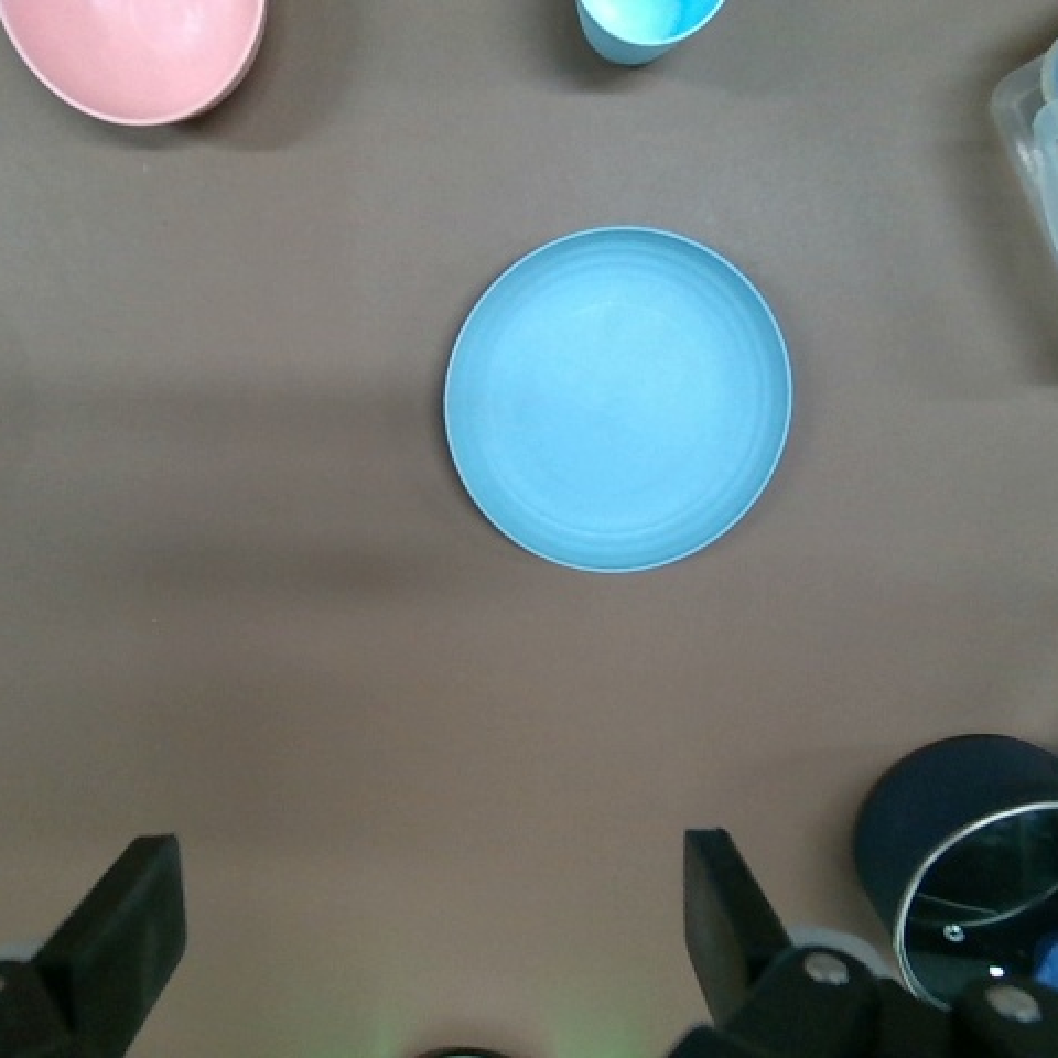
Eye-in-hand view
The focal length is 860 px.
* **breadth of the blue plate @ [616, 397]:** 20 cm.
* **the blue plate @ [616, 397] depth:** 51 cm.
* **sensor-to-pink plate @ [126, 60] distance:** 46 cm.
